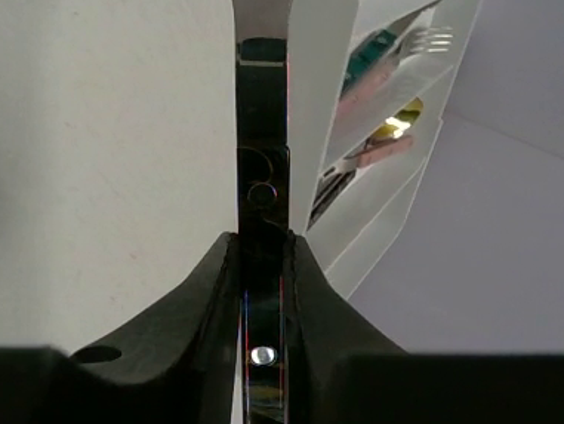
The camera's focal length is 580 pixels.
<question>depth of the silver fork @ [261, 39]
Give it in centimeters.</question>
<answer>11.8 cm</answer>
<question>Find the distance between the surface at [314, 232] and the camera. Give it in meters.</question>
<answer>0.446 m</answer>
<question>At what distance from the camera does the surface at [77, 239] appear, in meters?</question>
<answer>0.226 m</answer>
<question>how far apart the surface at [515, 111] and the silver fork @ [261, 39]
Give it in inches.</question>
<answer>25.3 in</answer>
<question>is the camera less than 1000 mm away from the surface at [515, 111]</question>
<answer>yes</answer>
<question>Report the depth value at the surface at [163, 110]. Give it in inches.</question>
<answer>9.2 in</answer>
